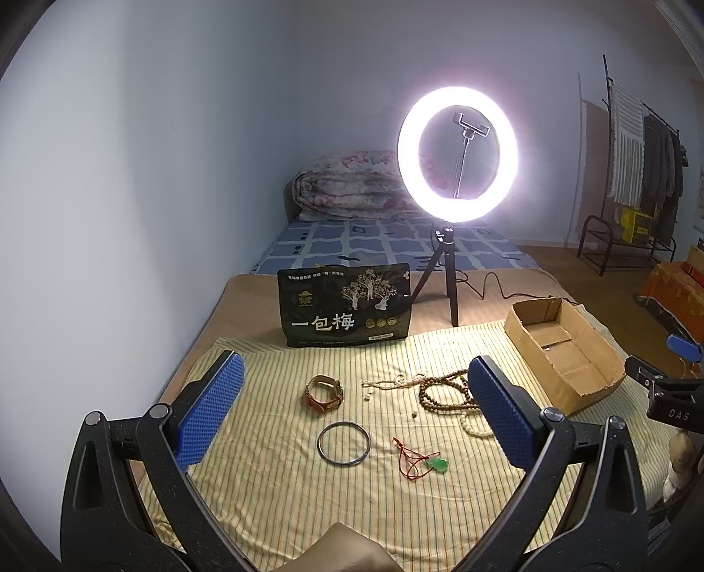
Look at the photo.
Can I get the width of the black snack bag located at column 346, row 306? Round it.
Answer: 15 centimetres
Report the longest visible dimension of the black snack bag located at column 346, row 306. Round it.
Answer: 24 centimetres
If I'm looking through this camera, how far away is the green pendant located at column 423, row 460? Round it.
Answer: 29 centimetres
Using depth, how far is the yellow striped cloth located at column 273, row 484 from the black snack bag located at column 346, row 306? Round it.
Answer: 32 centimetres
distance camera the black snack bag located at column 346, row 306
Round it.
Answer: 48 centimetres
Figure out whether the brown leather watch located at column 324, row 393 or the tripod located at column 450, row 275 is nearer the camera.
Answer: the brown leather watch
